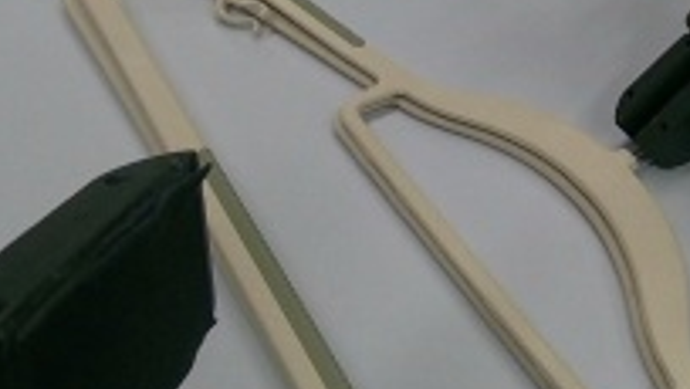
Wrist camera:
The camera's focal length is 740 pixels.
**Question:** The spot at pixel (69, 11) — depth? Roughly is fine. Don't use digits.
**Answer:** three hundred twenty-five millimetres

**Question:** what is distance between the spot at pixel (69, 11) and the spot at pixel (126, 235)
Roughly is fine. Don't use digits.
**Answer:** two hundred seventy-three millimetres

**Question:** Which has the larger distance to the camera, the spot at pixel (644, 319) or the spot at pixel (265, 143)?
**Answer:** the spot at pixel (265, 143)

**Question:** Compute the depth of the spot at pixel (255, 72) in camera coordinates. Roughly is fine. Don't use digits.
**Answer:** two hundred ninety-three millimetres

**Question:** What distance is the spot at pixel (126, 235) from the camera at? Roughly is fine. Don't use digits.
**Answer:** eighty-one millimetres

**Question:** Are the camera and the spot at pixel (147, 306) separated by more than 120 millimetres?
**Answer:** no

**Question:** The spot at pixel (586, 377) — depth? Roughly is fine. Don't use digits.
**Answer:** one hundred ninety-nine millimetres

